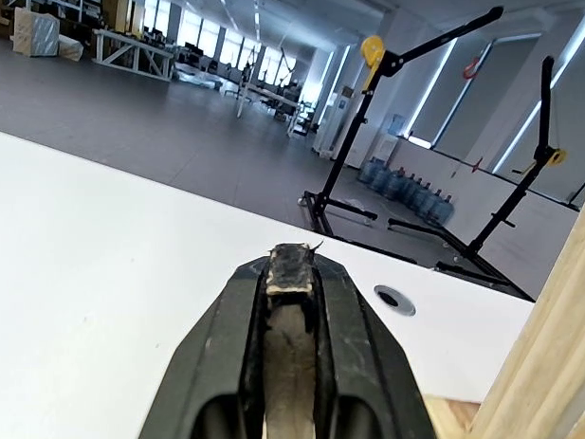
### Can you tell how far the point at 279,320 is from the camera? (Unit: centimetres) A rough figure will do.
7

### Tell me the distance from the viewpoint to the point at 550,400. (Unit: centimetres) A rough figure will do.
13

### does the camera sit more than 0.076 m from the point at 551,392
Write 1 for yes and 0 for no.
1

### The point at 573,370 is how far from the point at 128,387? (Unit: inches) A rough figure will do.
9

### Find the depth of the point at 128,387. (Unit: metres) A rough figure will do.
0.17

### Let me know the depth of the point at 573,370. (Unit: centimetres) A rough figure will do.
13

